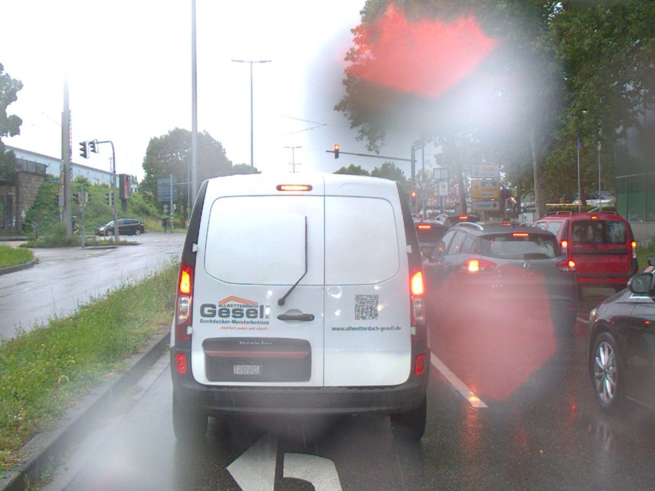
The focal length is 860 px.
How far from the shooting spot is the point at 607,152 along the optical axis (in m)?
77.2

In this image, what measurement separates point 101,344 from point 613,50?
18770 mm

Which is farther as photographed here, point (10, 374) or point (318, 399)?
point (10, 374)

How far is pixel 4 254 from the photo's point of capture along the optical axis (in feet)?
111

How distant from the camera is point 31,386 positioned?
6.46 metres

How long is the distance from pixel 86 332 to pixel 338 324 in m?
4.17

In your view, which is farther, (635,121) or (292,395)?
(635,121)

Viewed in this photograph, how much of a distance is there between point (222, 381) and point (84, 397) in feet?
5.30

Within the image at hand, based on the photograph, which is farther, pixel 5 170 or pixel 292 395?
pixel 5 170

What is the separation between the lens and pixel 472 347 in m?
5.56

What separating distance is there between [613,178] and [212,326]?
7524 cm

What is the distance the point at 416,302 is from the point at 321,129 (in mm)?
1212

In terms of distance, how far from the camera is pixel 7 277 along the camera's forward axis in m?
28.7

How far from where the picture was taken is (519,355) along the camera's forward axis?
37.3 feet

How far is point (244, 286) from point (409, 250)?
108 cm

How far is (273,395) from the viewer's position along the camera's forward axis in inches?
213

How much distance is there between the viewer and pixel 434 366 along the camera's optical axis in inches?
216

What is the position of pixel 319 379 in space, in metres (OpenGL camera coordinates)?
(-0.05, -0.81, -5.47)

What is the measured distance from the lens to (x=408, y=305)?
5.53 metres

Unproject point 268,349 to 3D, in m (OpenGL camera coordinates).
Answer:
(-0.37, -0.63, -5.47)

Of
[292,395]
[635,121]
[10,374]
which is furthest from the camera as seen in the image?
[635,121]

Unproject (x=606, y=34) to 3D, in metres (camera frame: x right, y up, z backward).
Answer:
(6.83, 4.92, -21.01)

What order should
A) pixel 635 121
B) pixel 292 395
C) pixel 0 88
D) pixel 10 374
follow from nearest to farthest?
pixel 292 395
pixel 10 374
pixel 635 121
pixel 0 88
